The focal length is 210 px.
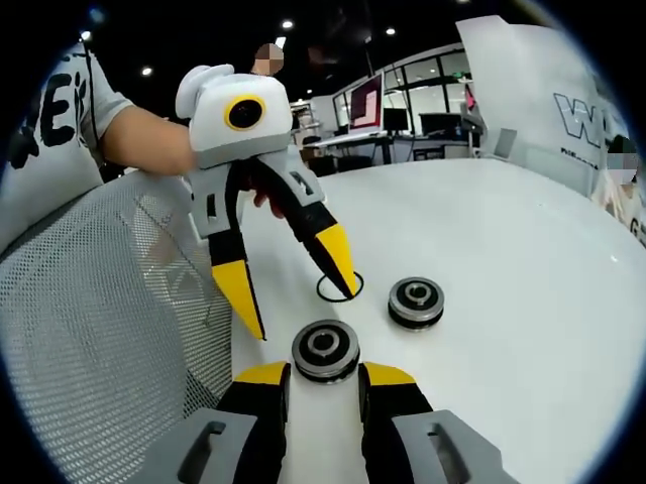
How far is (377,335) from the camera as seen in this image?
0.467 ft

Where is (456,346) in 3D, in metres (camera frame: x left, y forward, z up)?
(-0.090, 0.117, -0.061)

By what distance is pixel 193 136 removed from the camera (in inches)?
4.12

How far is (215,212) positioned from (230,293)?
0.057m

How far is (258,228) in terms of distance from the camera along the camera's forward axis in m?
0.348

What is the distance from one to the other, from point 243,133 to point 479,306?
217 millimetres

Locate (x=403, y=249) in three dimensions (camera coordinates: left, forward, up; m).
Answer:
(-0.085, 0.223, 0.008)

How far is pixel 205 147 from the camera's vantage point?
0.112 meters

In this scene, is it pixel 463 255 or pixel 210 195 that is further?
pixel 463 255

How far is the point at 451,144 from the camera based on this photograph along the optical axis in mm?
1548

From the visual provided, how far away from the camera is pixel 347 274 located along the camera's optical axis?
0.464 ft

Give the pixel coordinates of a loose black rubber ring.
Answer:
(341,288)

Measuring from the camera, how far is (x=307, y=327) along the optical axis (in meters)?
0.139

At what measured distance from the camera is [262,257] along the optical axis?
26.5 centimetres

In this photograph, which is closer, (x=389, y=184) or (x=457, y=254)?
(x=457, y=254)

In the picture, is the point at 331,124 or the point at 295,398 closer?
the point at 295,398

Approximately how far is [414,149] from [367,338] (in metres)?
1.934

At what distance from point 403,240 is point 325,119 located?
3.999 metres
